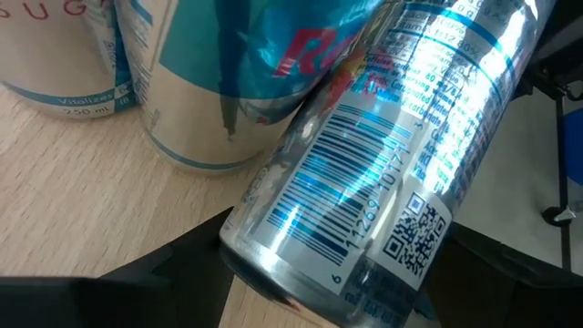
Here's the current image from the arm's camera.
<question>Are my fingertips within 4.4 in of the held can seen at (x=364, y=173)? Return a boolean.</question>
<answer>true</answer>
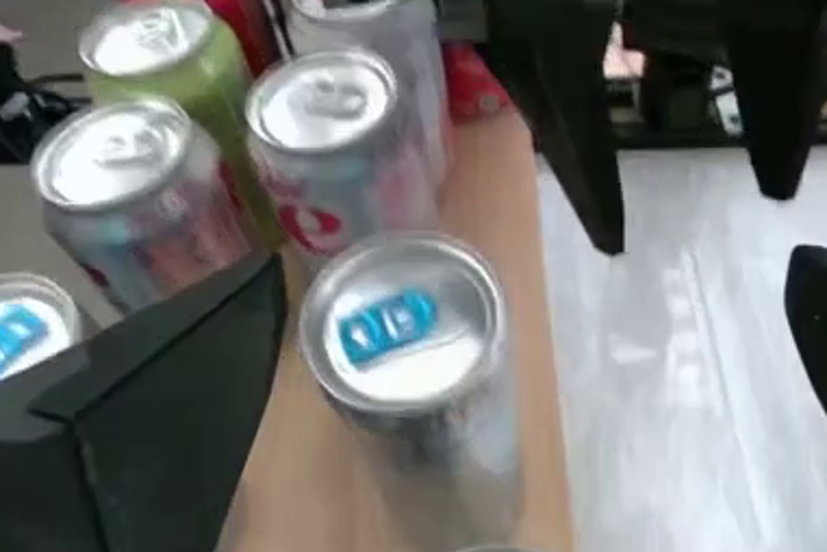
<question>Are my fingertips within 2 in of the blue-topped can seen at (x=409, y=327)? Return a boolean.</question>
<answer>false</answer>
